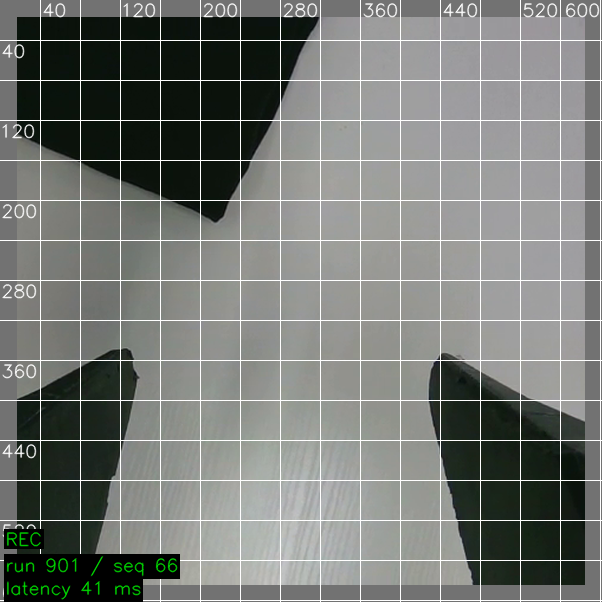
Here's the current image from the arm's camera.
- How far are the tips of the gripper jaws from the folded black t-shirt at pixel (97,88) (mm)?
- About 250 millimeters.
